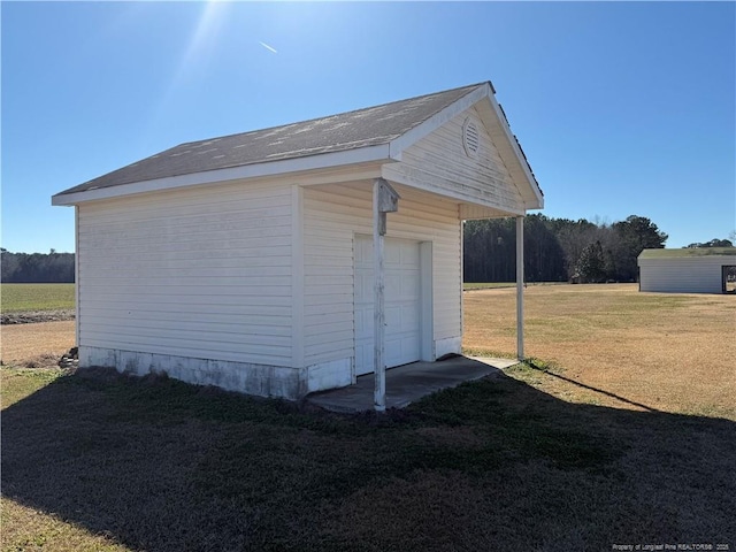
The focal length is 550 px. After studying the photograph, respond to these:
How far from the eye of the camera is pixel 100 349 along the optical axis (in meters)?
9.88

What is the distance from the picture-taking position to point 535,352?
12453 mm

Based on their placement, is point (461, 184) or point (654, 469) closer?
point (654, 469)

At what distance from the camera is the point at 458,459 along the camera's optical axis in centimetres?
523

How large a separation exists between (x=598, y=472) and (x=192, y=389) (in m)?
5.63

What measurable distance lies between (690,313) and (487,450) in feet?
68.6

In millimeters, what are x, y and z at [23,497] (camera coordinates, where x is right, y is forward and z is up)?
(-2782, 4473, -1788)

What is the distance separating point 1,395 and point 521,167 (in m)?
9.22

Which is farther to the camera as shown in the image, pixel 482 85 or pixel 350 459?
pixel 482 85

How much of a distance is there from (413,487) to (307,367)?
10.6 feet

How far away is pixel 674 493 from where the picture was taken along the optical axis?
176 inches

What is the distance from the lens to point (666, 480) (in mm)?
4762

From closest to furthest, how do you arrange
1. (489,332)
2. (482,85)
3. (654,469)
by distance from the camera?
1. (654,469)
2. (482,85)
3. (489,332)

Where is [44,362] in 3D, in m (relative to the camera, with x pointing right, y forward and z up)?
(-6.55, 11.21, -1.76)

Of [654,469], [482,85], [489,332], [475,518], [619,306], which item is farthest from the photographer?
[619,306]

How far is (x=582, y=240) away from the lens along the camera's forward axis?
252 ft

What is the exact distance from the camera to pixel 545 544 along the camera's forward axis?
11.8ft

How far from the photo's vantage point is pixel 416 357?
35.1ft

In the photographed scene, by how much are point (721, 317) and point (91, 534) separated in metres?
22.2

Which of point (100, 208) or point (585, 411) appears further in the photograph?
point (100, 208)

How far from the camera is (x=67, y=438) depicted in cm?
602

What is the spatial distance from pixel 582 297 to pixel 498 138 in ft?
96.9

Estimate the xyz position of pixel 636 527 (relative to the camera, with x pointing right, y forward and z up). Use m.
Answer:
(1.87, 3.86, -1.75)
